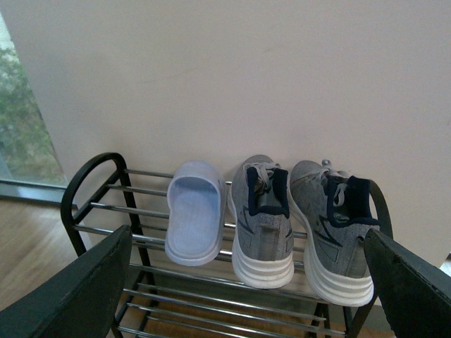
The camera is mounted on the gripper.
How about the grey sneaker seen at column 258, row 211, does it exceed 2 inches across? yep
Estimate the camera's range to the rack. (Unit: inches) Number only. 29.1
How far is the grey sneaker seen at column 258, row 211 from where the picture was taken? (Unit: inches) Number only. 13.4
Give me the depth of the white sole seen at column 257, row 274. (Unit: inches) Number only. 13.3
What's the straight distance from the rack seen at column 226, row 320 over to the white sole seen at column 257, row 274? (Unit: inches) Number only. 19.2
